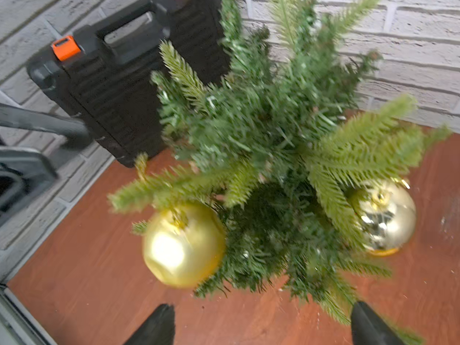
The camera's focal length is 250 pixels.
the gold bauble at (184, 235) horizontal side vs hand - Left.
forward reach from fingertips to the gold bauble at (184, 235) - 0.059 meters.
